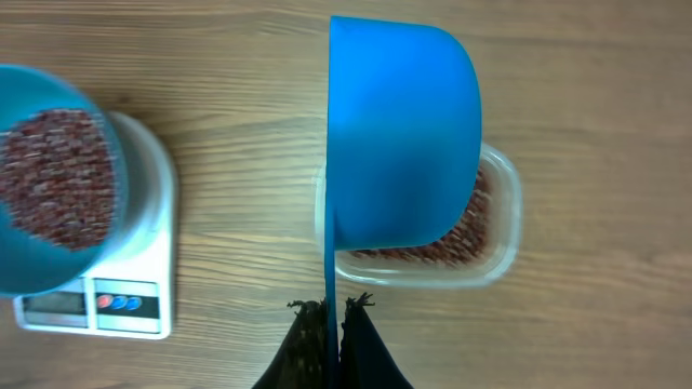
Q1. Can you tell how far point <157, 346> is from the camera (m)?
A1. 0.36

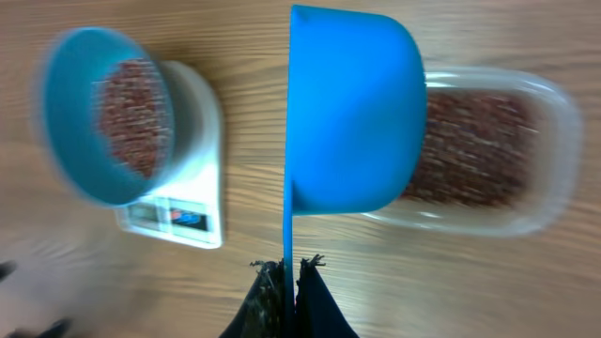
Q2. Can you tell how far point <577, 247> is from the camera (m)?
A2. 0.26

